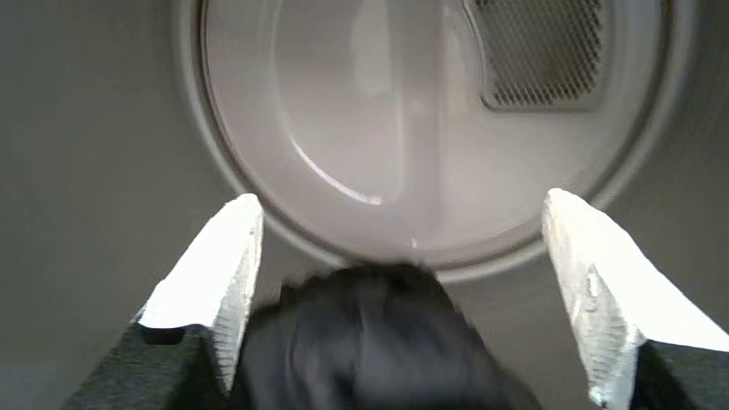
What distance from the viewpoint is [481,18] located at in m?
0.583

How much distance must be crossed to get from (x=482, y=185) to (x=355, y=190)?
0.631 feet

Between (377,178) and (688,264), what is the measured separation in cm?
42.2

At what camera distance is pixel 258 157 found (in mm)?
687

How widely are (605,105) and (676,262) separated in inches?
8.70

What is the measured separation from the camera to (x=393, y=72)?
0.627m

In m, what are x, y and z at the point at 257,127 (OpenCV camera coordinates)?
(-0.158, -0.115, 0.672)

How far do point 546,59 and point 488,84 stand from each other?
0.254 ft

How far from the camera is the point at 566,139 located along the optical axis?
24.89 inches

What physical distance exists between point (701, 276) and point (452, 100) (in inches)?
14.92

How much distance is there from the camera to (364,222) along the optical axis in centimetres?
70.6

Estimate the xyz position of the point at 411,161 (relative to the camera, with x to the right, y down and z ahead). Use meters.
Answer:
(0.070, -0.064, 0.672)

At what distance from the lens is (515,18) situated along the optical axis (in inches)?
22.78

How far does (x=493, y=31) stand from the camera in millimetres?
588

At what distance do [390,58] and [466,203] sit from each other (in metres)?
0.237

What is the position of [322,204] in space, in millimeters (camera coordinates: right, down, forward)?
(-66, -1, 711)

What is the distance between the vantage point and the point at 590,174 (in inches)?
25.20

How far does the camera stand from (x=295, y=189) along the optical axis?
0.708m
